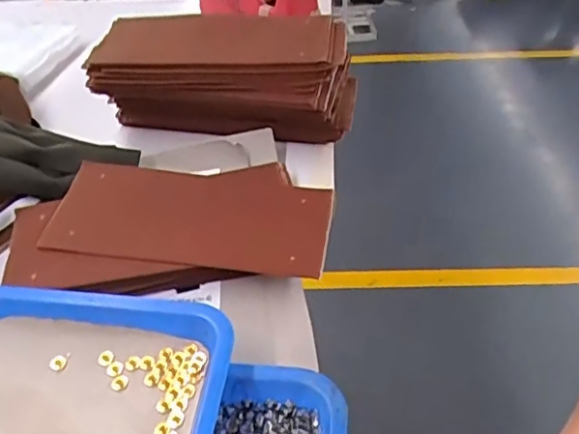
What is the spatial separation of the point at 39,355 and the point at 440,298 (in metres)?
1.12

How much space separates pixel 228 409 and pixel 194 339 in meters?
0.06

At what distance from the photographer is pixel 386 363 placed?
1.43 metres

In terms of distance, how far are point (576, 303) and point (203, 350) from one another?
3.994 ft

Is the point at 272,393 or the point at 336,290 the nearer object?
the point at 272,393

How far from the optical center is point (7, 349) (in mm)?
429

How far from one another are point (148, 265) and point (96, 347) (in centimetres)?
9.1

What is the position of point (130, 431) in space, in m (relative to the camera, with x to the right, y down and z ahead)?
(-0.104, 0.140, 0.381)

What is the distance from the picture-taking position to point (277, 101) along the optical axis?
0.58 meters

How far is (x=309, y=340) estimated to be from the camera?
477 mm

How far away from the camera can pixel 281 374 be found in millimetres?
413

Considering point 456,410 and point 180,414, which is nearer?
point 180,414

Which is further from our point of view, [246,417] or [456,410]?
[456,410]

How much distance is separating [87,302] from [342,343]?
105.7 cm

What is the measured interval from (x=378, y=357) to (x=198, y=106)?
0.98m

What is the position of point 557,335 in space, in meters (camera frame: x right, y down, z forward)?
(0.648, 0.288, 1.404)

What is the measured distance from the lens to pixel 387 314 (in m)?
1.42

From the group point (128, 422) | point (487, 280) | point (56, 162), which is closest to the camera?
point (128, 422)

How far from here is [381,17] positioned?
7.893 ft

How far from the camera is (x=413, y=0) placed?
2532mm

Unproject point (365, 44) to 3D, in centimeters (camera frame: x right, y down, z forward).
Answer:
(30.6, -69.0, 233.1)

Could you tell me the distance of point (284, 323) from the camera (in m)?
0.48

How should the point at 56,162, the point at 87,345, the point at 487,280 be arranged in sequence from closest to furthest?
the point at 87,345 < the point at 56,162 < the point at 487,280
